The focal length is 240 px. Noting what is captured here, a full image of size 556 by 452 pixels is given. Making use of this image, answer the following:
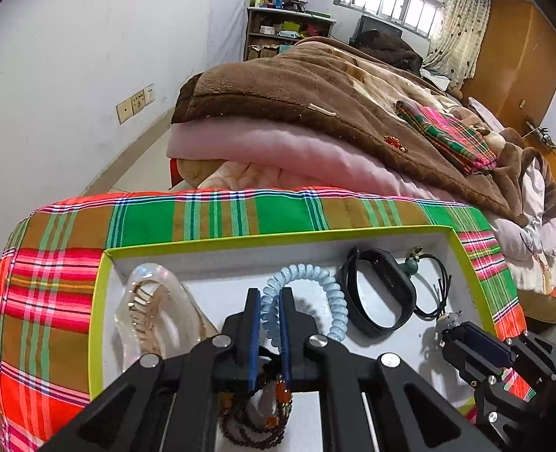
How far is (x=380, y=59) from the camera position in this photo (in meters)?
1.482

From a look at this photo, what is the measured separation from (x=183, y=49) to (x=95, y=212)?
1273 millimetres

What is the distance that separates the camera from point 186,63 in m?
1.028

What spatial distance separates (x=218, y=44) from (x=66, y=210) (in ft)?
5.473

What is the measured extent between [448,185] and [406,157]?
9.7cm

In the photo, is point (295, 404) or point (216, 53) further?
point (216, 53)

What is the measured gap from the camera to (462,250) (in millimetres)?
164

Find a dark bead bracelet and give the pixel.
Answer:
(260, 426)

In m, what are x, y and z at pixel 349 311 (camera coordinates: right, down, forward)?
(0.047, 0.055, 0.142)

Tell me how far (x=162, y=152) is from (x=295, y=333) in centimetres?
114.1

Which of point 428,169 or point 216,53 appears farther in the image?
point 216,53

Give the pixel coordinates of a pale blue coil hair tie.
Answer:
(328, 292)

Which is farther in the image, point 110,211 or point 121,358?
point 110,211

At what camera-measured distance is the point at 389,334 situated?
142 millimetres

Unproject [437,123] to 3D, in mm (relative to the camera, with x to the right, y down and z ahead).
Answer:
(490, -315, 549)

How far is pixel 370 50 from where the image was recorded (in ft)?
4.881

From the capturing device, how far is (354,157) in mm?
312

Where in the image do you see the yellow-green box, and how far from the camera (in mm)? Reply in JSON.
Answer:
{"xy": [271, 240], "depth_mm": 143}

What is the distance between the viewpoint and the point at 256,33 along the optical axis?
1.543 meters

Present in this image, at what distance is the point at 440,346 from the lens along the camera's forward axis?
0.138 m
